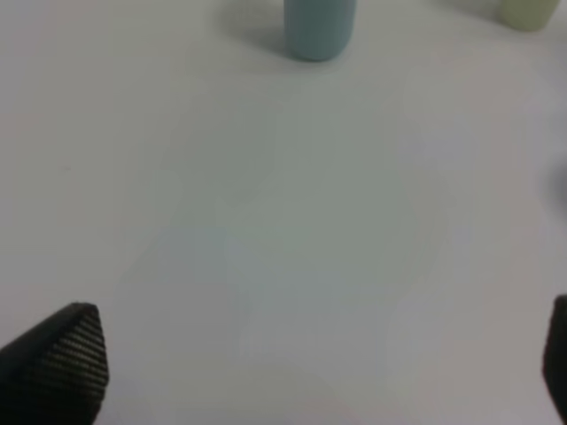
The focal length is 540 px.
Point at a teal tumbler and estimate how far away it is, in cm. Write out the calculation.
Position in the image: (320, 26)
Endpoints: (285, 30), (352, 30)
Apparent size = 352 - 285 = 67 px
Real size: about 5.7 cm
Depth = focal length * real size / apparent size = 540 * 5.7 / 67 = 45.9 cm
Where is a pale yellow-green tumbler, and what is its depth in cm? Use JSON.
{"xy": [524, 15], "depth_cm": 49.0}
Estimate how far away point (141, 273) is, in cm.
34.9
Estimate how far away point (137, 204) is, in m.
0.385
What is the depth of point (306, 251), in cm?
35.8
